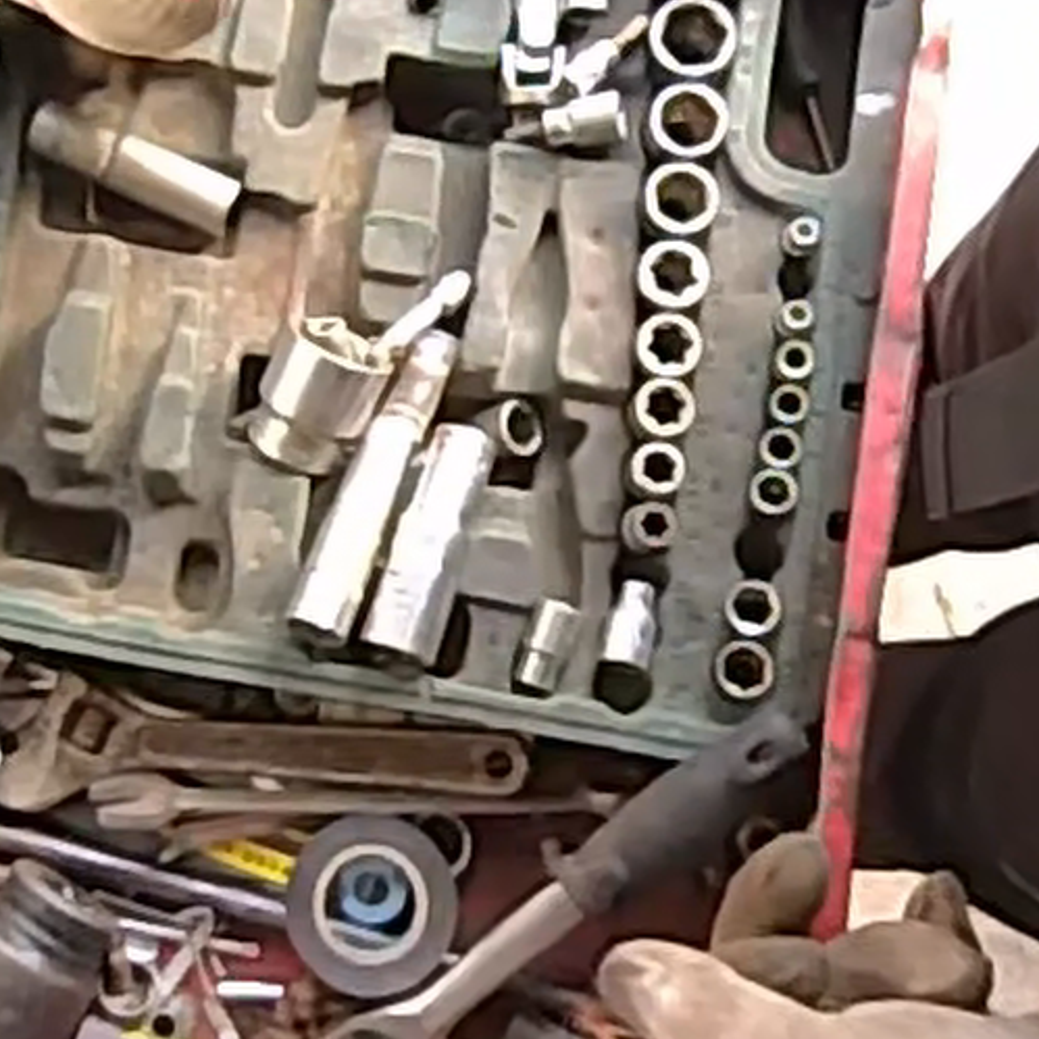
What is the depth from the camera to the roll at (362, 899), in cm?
55.7
